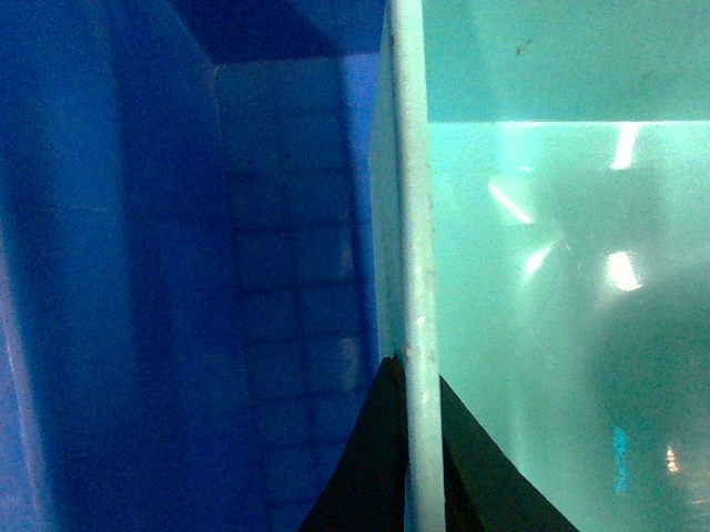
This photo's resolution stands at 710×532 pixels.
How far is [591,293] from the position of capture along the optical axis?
16.4 cm

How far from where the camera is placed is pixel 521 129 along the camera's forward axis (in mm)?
157

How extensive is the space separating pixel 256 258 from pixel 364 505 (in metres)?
0.17

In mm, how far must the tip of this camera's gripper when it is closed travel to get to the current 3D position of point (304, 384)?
129

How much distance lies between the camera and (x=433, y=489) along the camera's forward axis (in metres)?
0.07

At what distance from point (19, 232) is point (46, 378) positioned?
0.097 ft

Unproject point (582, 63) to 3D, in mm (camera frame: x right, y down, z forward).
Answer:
(59, -58, 121)

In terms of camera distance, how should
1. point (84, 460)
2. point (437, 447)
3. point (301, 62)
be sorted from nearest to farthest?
point (437, 447) < point (84, 460) < point (301, 62)

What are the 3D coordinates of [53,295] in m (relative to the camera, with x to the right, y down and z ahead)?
(-0.065, 0.004, 0.093)

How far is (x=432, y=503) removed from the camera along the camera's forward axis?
69 millimetres

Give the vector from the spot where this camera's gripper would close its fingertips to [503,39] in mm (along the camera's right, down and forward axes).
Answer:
(24, -78, 5)

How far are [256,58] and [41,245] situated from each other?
6.03 inches

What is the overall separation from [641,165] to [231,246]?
0.17m

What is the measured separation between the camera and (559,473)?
164mm

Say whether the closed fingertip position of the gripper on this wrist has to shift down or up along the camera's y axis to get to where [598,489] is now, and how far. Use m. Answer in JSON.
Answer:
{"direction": "down", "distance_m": 0.056}

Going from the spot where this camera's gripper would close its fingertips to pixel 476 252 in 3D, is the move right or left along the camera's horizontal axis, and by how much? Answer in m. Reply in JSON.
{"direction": "right", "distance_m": 0.031}

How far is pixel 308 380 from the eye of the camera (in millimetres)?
220

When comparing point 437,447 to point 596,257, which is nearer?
point 437,447

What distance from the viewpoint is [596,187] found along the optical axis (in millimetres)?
162

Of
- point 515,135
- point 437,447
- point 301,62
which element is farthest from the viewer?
point 301,62

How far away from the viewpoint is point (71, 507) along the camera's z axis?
0.09m

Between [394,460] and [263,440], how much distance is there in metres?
0.17

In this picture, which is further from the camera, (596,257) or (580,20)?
(596,257)

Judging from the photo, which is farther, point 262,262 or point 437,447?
point 262,262

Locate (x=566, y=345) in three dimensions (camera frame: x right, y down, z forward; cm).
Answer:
(7.3, 2.5, 16.3)

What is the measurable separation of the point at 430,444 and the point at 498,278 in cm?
10.1

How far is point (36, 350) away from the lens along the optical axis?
89mm
